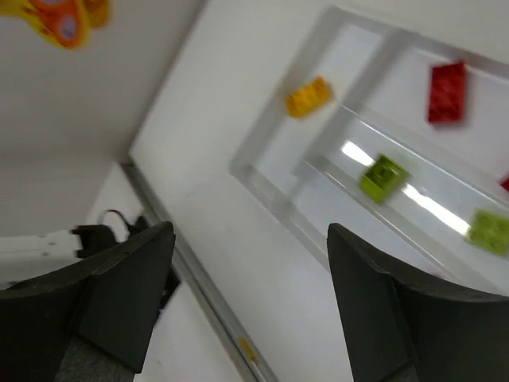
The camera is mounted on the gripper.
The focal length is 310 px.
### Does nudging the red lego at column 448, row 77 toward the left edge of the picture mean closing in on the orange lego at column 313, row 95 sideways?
Yes.

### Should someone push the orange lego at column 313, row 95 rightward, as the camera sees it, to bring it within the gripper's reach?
No.

